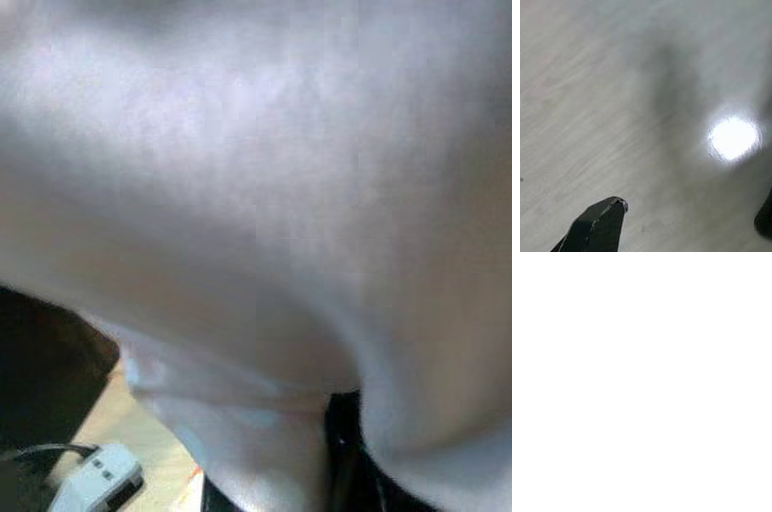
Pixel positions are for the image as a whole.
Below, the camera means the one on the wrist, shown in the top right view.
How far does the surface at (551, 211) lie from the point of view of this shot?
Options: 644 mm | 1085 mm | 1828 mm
644 mm
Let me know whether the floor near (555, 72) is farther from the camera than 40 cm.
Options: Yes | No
Yes
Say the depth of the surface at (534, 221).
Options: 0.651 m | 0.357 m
0.651 m
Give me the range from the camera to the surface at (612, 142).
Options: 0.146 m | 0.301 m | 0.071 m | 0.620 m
0.620 m
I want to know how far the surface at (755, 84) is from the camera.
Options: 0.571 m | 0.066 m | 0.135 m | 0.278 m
0.571 m
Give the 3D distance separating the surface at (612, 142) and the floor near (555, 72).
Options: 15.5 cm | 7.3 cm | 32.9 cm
15.5 cm
